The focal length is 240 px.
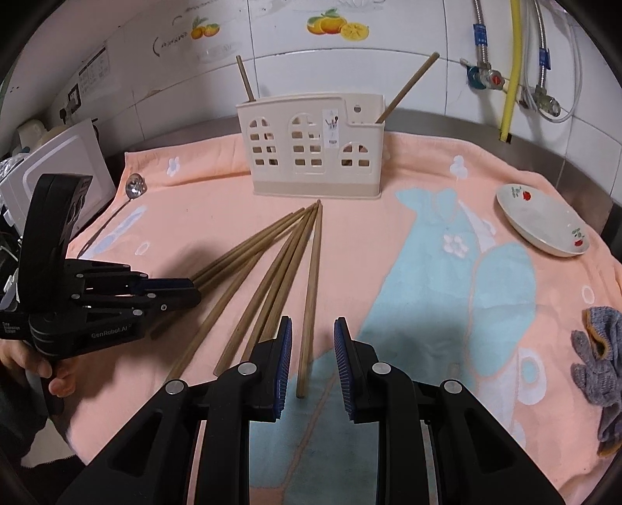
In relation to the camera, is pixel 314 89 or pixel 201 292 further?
pixel 314 89

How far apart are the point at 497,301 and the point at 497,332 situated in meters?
0.038

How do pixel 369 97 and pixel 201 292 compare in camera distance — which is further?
pixel 369 97

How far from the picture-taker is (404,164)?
0.357m

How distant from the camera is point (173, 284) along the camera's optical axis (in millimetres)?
184

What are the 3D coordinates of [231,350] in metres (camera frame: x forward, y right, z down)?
(0.166, -0.059, 0.065)

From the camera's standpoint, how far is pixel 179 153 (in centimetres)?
41.1

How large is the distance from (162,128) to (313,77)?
357mm

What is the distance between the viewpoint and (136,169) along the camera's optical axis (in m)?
0.433

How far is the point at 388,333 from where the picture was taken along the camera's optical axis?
6.72 inches

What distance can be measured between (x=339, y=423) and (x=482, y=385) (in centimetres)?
10.8

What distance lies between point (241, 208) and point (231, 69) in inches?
11.00

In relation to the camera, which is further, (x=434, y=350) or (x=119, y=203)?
(x=119, y=203)

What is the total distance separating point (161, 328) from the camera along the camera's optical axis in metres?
0.185

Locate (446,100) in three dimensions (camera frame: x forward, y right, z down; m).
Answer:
(0.286, 0.230, -0.277)

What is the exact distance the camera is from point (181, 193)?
1.301 ft

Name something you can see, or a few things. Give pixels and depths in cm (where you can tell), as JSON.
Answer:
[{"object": "grey knitted glove", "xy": [600, 349]}, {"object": "peach towel", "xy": [218, 185], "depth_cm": 39.3}, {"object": "outermost chopstick", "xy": [311, 294], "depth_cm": 20.4}, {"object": "floral dish", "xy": [544, 222]}, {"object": "metal ladle", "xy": [134, 185], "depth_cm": 42.8}, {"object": "cream plastic utensil holder", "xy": [315, 154], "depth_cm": 28.4}]

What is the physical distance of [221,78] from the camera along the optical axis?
32.4 cm
